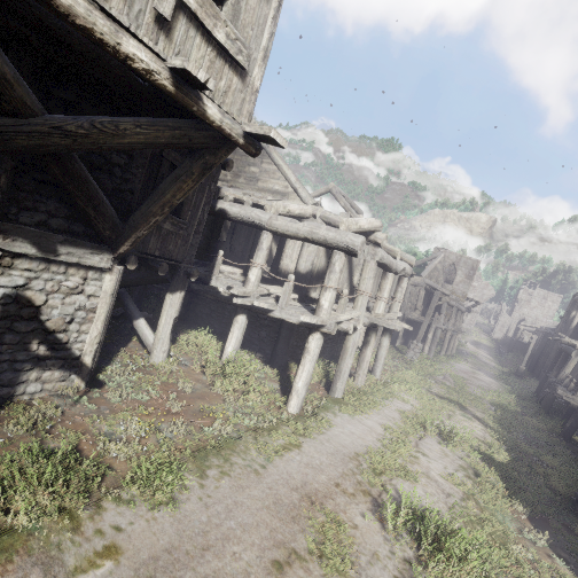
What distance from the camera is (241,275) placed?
13.2 metres

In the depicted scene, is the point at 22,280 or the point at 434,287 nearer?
the point at 22,280

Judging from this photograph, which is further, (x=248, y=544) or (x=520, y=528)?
(x=520, y=528)

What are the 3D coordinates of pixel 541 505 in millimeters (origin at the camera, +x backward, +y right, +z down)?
(-9285, 6384, 5460)

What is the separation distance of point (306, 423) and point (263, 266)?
447 centimetres

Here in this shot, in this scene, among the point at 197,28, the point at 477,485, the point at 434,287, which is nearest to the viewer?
the point at 197,28

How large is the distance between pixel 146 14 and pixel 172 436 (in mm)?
6517

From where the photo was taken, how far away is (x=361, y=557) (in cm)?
535

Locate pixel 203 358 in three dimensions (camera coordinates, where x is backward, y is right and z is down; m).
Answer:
(-10.91, -2.54, 2.07)

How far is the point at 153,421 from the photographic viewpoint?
7.06 m

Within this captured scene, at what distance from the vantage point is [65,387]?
7.06 meters

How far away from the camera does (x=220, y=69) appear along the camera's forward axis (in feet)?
16.9

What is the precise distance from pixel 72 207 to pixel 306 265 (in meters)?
7.52

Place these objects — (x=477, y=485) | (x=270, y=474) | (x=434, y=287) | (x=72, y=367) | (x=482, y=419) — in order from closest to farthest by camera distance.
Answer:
(x=270, y=474) → (x=72, y=367) → (x=477, y=485) → (x=482, y=419) → (x=434, y=287)

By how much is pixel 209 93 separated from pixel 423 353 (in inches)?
1041

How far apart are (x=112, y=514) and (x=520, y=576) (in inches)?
266

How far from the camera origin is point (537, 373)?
42.6 m

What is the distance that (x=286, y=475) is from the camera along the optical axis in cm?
659

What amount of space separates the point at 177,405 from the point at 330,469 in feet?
11.5

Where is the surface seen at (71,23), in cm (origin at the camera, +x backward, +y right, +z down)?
(-346, -206, -251)

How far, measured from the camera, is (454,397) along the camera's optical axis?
1670cm

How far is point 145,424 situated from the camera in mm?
6893

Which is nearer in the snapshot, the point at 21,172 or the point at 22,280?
the point at 21,172
